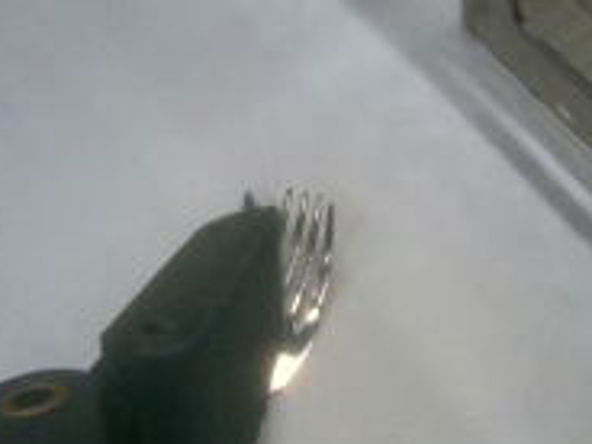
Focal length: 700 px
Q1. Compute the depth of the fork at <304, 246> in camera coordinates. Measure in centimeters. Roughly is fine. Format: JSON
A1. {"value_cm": 24}

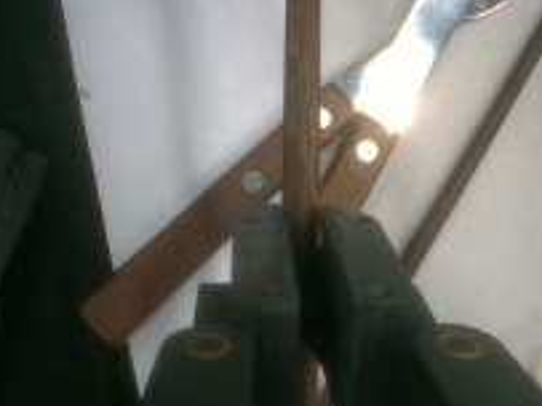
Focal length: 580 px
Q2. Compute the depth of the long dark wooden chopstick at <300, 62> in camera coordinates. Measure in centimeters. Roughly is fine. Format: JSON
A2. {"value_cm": 9}

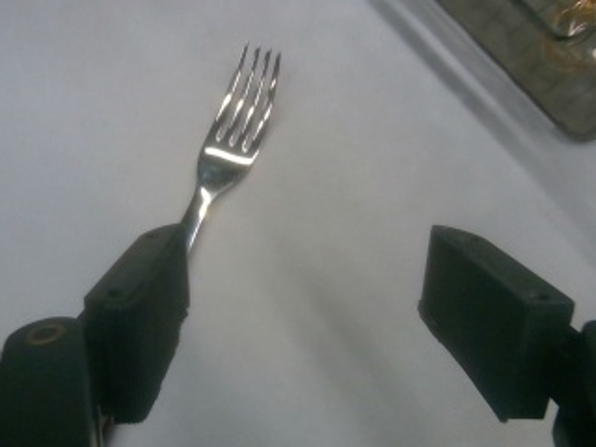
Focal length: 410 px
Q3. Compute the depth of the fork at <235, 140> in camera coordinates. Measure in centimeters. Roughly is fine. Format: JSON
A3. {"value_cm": 18}

